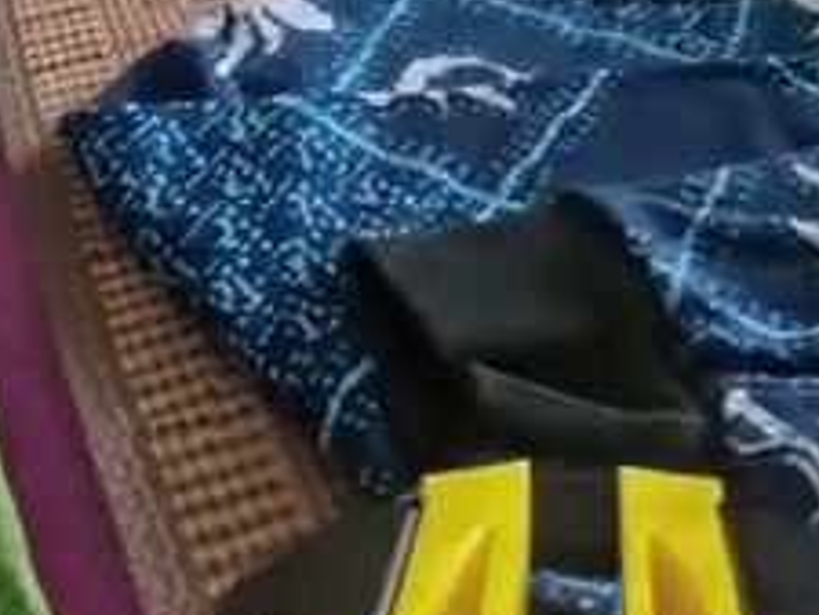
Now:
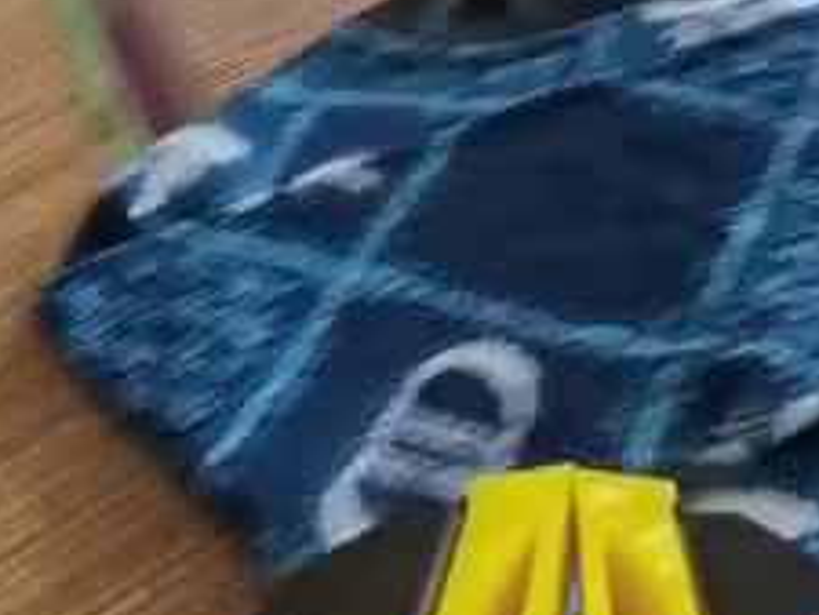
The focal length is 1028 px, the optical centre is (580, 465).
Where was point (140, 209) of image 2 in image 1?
[224, 67]
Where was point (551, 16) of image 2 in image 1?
out of view
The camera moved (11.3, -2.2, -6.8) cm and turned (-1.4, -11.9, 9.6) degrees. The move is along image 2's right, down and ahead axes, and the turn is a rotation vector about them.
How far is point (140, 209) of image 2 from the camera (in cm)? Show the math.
Match in image 1: (224, 67)
Lens distortion: too large to triangulate
Depth ≈ 41.8 cm
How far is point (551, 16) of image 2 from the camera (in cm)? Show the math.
Match in image 1: out of view, so can't triangulate
Depth ≈ 48.1 cm
